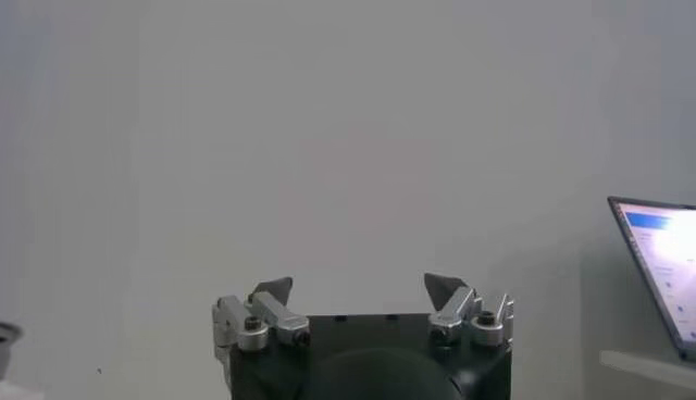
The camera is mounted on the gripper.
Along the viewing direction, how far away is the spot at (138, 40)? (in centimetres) 55.8
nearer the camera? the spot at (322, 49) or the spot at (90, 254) spot at (90, 254)
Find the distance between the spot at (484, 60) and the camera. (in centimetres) 66.1
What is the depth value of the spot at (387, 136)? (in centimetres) 61.5
